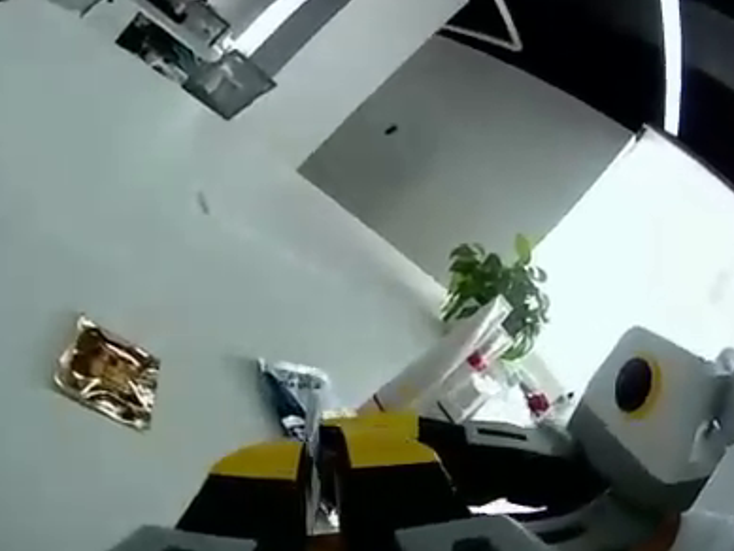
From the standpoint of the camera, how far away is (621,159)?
243.0 cm

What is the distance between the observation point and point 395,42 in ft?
8.945

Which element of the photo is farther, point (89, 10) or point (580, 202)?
point (580, 202)

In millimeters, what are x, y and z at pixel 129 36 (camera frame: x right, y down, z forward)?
(-1402, -1429, 1763)

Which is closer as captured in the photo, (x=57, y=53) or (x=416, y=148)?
(x=57, y=53)

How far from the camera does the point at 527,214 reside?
8.840 feet

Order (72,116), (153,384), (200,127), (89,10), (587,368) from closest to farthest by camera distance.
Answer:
(153,384) < (72,116) < (200,127) < (89,10) < (587,368)

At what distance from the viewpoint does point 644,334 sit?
141 millimetres

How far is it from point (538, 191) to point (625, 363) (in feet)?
9.424

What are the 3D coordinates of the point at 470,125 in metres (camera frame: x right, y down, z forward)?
(0.908, -1.251, 3.147)

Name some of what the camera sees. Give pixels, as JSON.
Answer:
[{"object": "bright window", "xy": [653, 283]}, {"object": "potted plant", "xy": [489, 289]}]

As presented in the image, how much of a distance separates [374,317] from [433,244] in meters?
2.367

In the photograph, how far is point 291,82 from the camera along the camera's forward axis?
258.8 cm

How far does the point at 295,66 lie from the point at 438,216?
1.553 metres

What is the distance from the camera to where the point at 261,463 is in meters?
0.086

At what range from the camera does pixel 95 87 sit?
1.436 feet

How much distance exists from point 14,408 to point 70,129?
0.335 m

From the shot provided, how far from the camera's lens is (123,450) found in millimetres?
167
